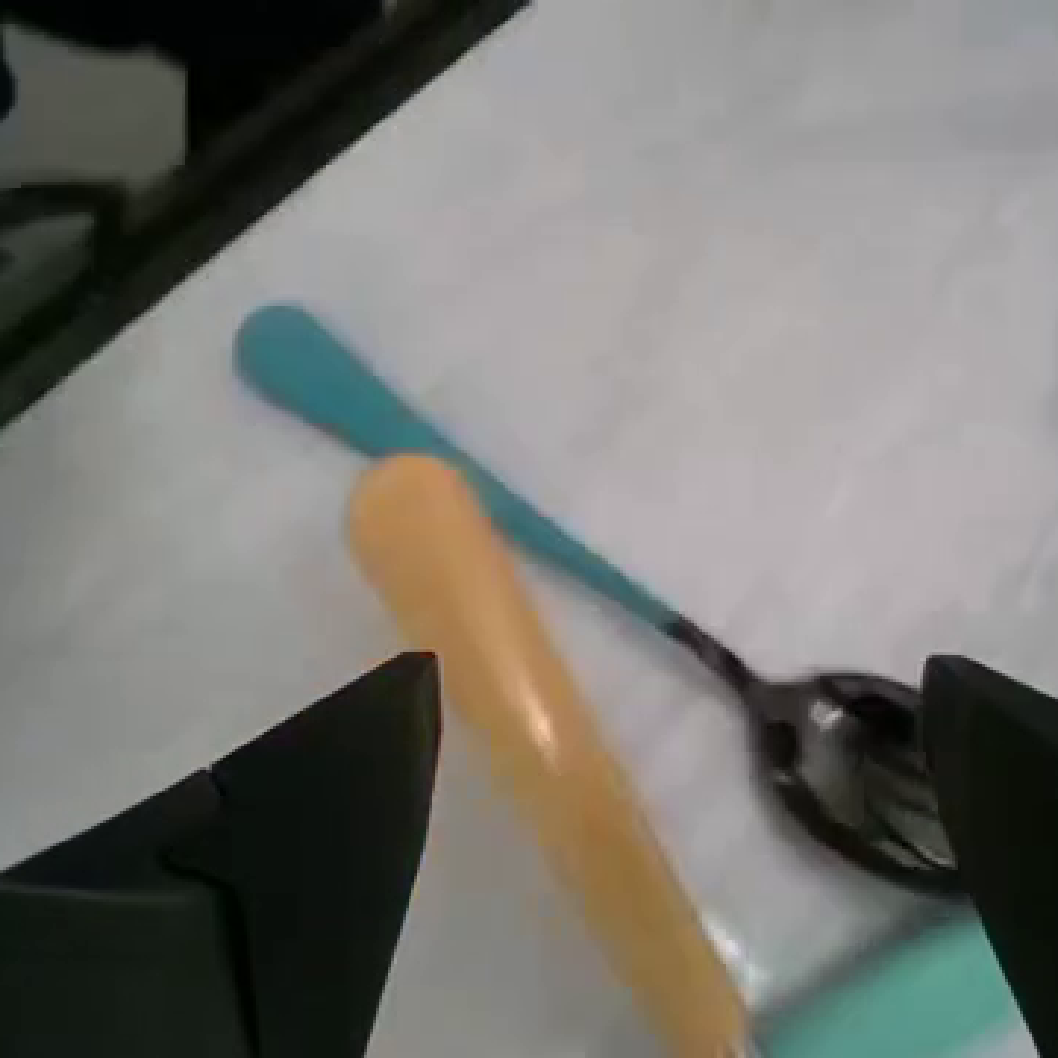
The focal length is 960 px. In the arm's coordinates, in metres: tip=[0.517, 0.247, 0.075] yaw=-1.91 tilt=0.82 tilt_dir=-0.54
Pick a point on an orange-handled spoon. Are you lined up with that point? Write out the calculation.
Orange-handled spoon: pixel (512, 706)
Spot straight below the gripper: (606, 769)
Error right in the picture ~ -0.016 m
Error up in the picture ~ 0.008 m
Picture right, in the arm's axes = (cos(yaw), sin(yaw)) = (cos(-1.91), sin(-1.91)) = (-0.333, -0.943)
Picture up, in the arm's axes = (-sin(yaw), cos(yaw)) = (0.943, -0.333)
Move = error right * picture right + error up * picture up = -0.016 * (-0.333, -0.943) + 0.008 * (0.943, -0.333) = (0.013, 0.012) m
New position = tip + move = (0.517, 0.247) + (0.013, 0.012) = (0.530, 0.259) m
Distance to move = sqrt(0.013**2 + 0.012**2) = 0.018 m
Lined up (within 0.02 m)? 0.018 < 0.02, so yes
